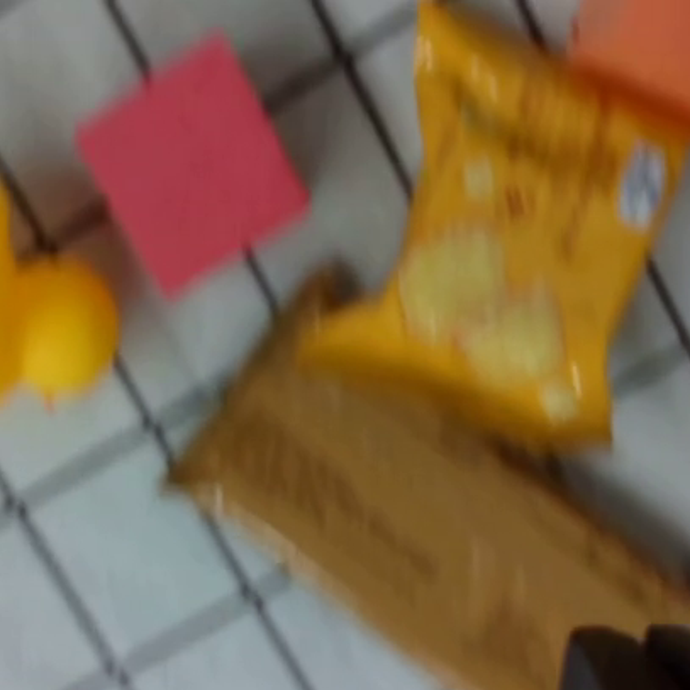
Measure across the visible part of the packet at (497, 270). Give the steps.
Real size ≈ 7.7 cm
Edge pixels: (450, 407), (566, 73)
Size in the image = sqrt((566 - 450)^2 + (407 - 73)^2) = 354 px
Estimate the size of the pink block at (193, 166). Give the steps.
Real size ≈ 3.9 cm
Edge pixels: (143, 86), (244, 246)
Size in the image = sqrt((244 - 143)^2 + (246 - 86)^2) = 189 px
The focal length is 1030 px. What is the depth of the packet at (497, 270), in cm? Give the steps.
Distance = focal length * real size / size in the image = 1030 * 7.7 / 354 = 22.4 cm
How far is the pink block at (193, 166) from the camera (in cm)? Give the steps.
Distance = focal length * real size / size in the image = 1030 * 3.9 / 189 = 21.3 cm
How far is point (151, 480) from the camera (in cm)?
26.4
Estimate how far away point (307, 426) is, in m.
0.247
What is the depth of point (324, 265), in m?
0.254
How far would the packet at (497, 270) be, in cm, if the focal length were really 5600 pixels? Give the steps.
Distance = focal length * real size / size in the image = 5600 * 7.7 / 354 = 121.8 cm
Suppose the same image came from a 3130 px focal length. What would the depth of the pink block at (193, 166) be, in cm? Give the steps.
Distance = focal length * real size / size in the image = 3130 * 3.9 / 189 = 64.6 cm
